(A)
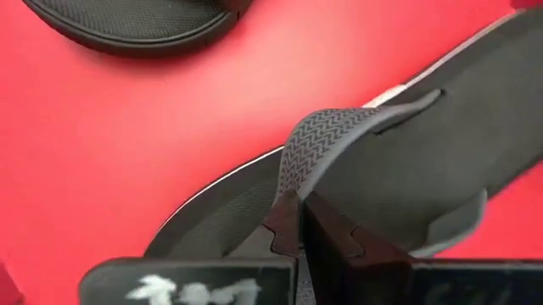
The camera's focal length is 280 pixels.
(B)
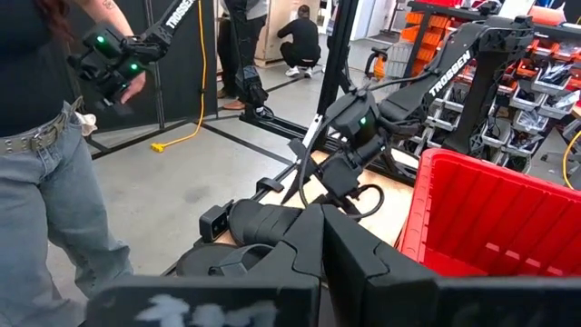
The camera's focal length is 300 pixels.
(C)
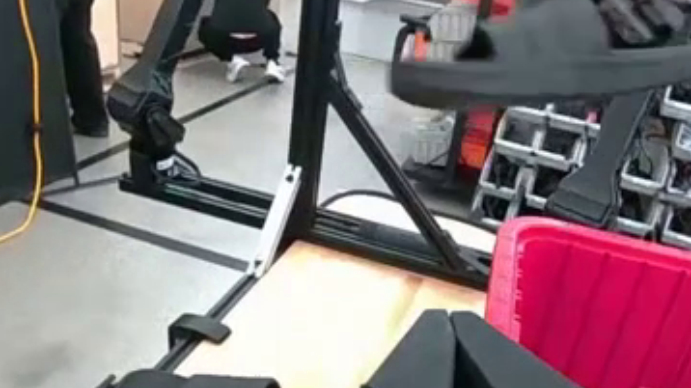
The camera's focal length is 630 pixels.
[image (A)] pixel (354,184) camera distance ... 16.2 cm
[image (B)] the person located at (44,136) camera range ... 62.9 cm
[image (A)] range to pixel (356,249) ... 6.1 cm
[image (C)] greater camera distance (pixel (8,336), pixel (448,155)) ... pixel (448,155)
